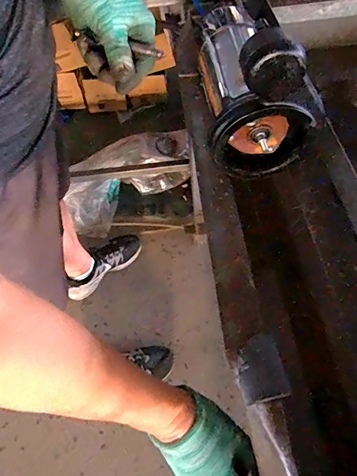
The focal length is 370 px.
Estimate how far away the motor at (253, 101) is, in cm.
43.6
